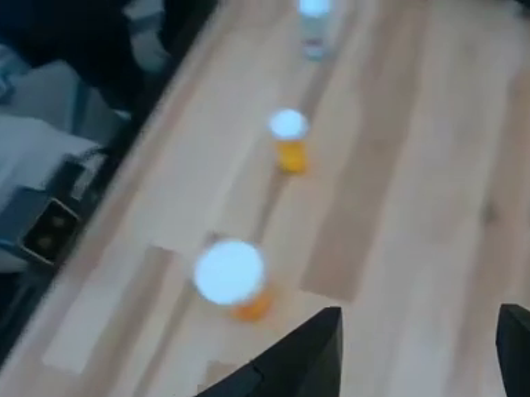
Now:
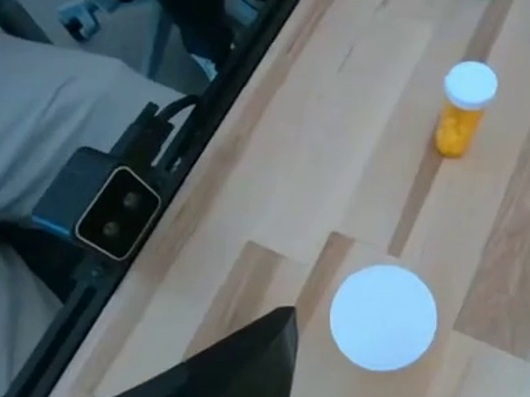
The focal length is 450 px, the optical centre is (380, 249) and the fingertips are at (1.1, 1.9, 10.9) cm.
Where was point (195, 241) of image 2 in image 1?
[110, 249]
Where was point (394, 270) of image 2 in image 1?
[238, 246]
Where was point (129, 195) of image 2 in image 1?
[56, 217]
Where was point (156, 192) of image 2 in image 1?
[77, 215]
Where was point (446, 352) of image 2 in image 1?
[295, 303]
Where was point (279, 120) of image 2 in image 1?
[169, 158]
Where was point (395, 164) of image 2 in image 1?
[254, 182]
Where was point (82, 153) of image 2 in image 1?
[21, 190]
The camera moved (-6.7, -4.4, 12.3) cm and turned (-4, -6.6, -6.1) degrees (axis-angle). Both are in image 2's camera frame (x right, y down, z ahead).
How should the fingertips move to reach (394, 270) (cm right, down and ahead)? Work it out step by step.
Same point in image 1: (238, 246)
Lens distortion: small
Corrected for the turn = (238, 246) rotated by (4, 6.6, 6.1) degrees = (295, 203)
Disparity in x = 295 - 394 = -99 px
Pixels from centre = 295 - 380 = -85 px
Depth = (focal length * move right - pixels from centre * move ahead) / disparity = (450 * (-6.7) - (-85) * 12.3) / (-99) = (-3015 - (-1045.5)) / (-99) = -1969.5 / (-99) = 19.9 cm
Right of the camera = (x - centre x) * depth / focal length = (394 - 380) * 19.9 / 450 = 0.6 cm
Down from the camera = (y - centre y) * depth / focal length = (270 - 249) * 19.9 / 450 = 0.9 cm
From the fingertips = (right, down, depth) - fingertips = (0.6, 0.9, 19.9) - (1.1, 1.9, 10.9) = (-0.5, -1.0, 9.0) cm
If I closed now, would that point be between the fingertips? no
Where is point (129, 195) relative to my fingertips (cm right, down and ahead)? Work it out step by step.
Same point in image 1: (56, 217)
Lens distortion: small
Corrected for the turn = (56, 217) rotated by (4, 6.6, 6.1) degrees = (133, 159)
Disparity in y = 159 - 195 = -36 px
Pixels from centre = 159 - 249 = -90 px
Depth = (focal length * move down - pixels from centre * move ahead) / disparity = (450 * (-4.4) - (-90) * 12.3) / (-36) = (-1980 - (-1107)) / (-36) = -873 / (-36) = 24.2 cm
Right of the camera ~ -13.7 cm
Down from the camera ~ -2.9 cm
From the fingertips = (right, down, depth) - fingertips = (-13.7, -2.9, 24.2) - (1.1, 1.9, 10.9) = (-14.8, -4.8, 13.3) cm
If I closed now, would that point be between the fingertips? no
